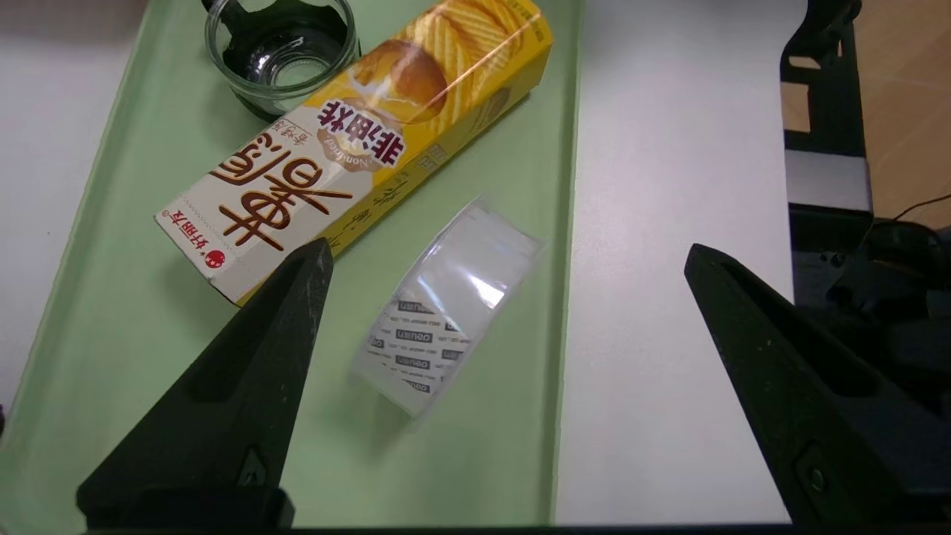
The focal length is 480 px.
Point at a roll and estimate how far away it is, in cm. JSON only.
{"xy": [445, 304], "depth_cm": 17.0}
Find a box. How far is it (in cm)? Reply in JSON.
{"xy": [356, 148], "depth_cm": 22.3}
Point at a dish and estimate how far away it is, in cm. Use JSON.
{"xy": [278, 48], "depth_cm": 28.3}
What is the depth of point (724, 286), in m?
0.105
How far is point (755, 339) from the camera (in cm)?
9.3
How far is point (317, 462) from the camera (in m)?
0.243
